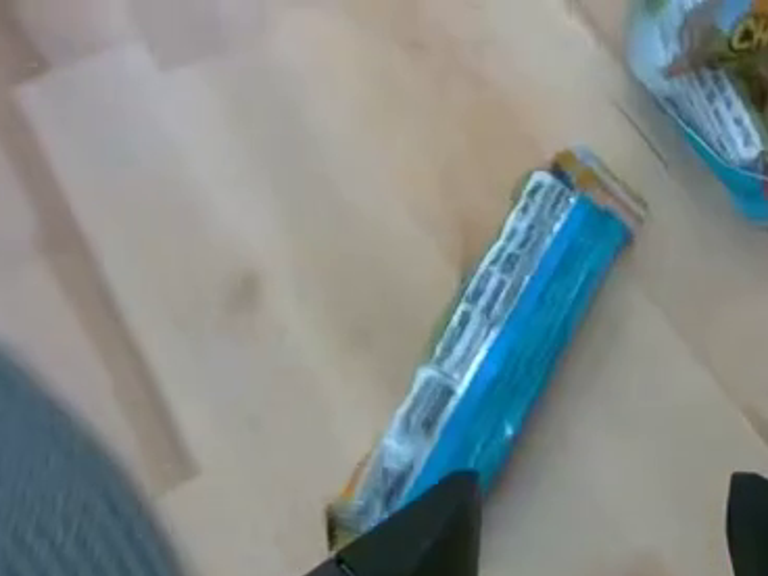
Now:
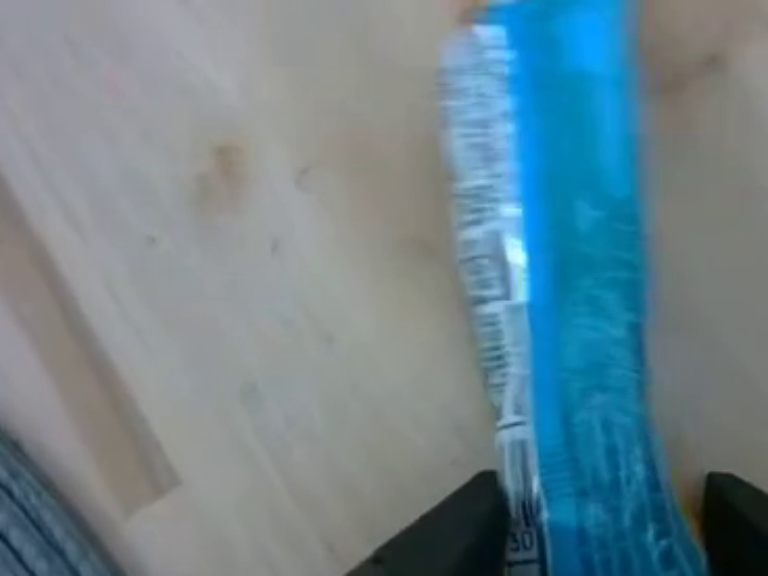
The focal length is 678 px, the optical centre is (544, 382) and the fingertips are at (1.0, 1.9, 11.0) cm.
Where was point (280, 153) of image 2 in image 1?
[284, 280]
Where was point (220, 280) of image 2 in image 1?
[238, 353]
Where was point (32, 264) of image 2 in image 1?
[121, 341]
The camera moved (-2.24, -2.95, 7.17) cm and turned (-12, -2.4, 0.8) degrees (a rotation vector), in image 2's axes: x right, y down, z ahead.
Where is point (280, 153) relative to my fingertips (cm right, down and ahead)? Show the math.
Same point in image 1: (284, 280)
Lens distortion: small, but the shift is too small to rely on once the turn is undone
Estimated depth: about 12.5 cm
Right of the camera = (x - centre x) * depth / focal length = (280 - 544) * 12.5 / 678 = -4.9 cm
Down from the camera = (y - centre y) * depth / focal length = (153 - 382) * 12.5 / 678 = -4.2 cm
From the fingertips = (right, down, depth) - fingertips = (-4.9, -4.2, 12.5) - (1.0, 1.9, 11.0) = (-5.9, -6.1, 1.5) cm
Would the fingertips close on that exact spot? no
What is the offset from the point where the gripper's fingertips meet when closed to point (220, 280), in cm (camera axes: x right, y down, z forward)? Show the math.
Same point in image 1: (238, 353)
Lens distortion: small
Without the rotation = (238, 353) rotated by (12, 2.4, -0.8) degrees = (262, 213)
Parallax in y = 213 - 280 = -67 px
Pixels from centre = 213 - 382 = -169 px
Depth = (focal length * move down - pixels from centre * move ahead) / parallax = (678 * (-2.95) - (-169) * 7.17) / (-67) = (-2000.1 - (-1211.73)) / (-67) = -788.37 / (-67) = 11.8 cm
Right of the camera = (x - centre x) * depth / focal length = (220 - 544) * 11.8 / 678 = -5.6 cm
Down from the camera = (y - centre y) * depth / focal length = (280 - 382) * 11.8 / 678 = -1.8 cm
From the fingertips = (right, down, depth) - fingertips = (-5.6, -1.8, 11.8) - (1.0, 1.9, 11.0) = (-6.6, -3.7, 0.8) cm
Would the fingertips close on that exact spot? no
